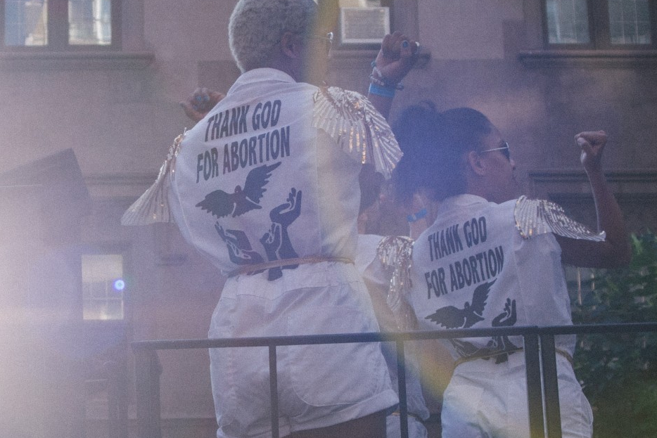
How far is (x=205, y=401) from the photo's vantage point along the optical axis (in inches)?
456

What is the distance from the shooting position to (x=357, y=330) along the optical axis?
135 inches

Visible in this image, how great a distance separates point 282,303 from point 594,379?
22.8 ft

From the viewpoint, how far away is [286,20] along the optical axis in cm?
375

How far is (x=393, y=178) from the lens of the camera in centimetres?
446

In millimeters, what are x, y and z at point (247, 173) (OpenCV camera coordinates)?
(-248, -139, 3564)

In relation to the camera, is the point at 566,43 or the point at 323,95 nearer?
the point at 323,95

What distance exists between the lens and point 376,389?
3.33 m

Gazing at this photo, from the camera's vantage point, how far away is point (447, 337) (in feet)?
11.0

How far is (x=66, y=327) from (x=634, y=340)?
23.7ft

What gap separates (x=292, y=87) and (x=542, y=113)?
9729mm

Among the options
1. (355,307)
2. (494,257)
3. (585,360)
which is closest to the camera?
(355,307)

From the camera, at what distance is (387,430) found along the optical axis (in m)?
4.27

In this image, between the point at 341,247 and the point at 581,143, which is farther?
the point at 581,143

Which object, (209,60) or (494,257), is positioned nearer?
(494,257)

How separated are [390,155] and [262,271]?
52 cm

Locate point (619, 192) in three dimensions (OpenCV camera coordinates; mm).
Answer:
(3060, -266, 12906)

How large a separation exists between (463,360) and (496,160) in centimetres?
77

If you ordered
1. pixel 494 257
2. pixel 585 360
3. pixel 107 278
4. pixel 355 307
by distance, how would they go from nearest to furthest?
pixel 355 307, pixel 494 257, pixel 585 360, pixel 107 278

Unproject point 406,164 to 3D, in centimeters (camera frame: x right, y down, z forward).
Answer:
(28, -20, 443)

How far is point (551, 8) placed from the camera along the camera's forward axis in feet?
44.7

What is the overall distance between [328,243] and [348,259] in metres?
0.11

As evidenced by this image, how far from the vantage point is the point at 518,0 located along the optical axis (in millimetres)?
13186
